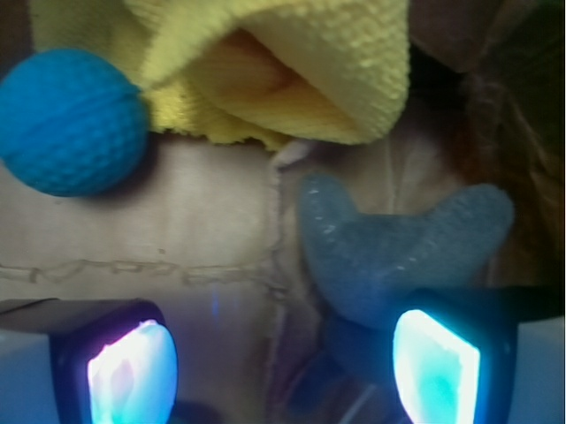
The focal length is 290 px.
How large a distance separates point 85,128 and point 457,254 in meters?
0.100

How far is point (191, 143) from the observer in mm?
103

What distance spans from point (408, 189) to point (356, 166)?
0.071ft

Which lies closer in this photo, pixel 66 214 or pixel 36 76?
pixel 36 76

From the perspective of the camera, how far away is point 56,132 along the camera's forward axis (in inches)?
2.59

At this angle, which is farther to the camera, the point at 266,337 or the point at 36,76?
the point at 266,337

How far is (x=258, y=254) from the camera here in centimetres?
10.4

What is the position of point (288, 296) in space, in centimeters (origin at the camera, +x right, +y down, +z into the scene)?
(0.7, 2.8, 10.3)

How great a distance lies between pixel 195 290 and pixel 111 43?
8.6cm

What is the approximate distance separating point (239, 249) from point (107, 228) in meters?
0.046

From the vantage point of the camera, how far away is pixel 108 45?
0.088 m

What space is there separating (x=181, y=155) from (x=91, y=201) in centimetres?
3.5

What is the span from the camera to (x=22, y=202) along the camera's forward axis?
0.095 m

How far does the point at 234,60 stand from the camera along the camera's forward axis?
0.243 ft

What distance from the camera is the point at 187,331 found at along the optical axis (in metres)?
0.100

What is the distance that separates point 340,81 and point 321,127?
2.1 centimetres

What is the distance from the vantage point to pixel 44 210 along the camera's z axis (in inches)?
3.76

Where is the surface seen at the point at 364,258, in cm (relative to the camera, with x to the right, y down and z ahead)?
(2.6, 1.1, 7.8)

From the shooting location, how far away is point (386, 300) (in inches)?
2.99

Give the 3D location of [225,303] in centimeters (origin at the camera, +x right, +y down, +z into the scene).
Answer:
(-1.5, 3.1, 10.2)
